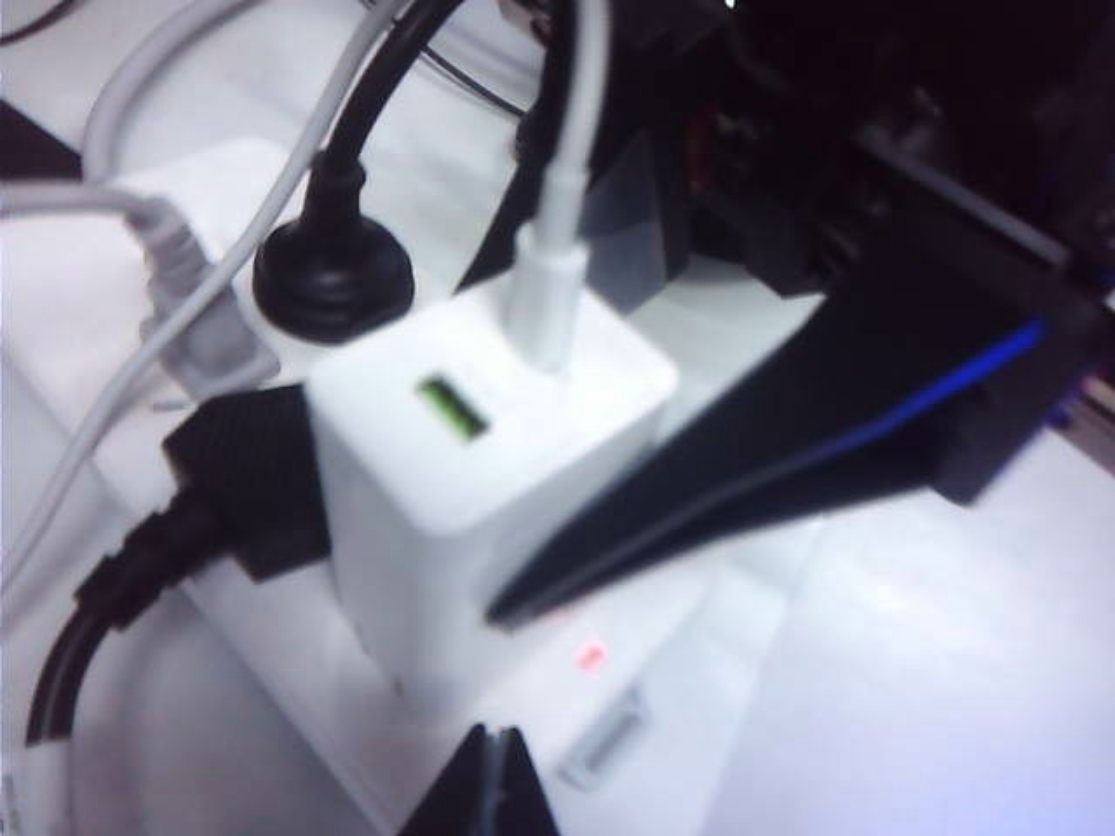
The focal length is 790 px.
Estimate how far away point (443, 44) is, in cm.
34.1
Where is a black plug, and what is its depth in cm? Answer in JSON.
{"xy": [335, 277], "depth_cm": 19.2}
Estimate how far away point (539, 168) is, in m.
0.13
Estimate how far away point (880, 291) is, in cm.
10.3
